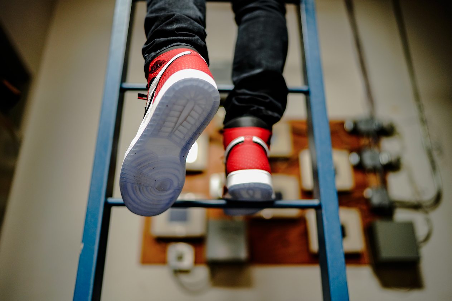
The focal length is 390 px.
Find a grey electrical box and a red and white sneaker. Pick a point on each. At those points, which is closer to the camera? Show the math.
Grey electrical box: at (394, 242), depth ≈ 148.5 cm
Red and white sneaker: at (168, 131), depth ≈ 64.8 cm
Depths: 64.8 < 148.5
Answer: red and white sneaker
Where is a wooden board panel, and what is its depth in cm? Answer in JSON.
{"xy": [271, 231], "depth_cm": 155.0}
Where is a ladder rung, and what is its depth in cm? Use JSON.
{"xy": [233, 203], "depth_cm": 79.4}
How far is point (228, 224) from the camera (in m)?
1.508
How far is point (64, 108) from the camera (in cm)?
174.9
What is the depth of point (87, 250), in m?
0.730
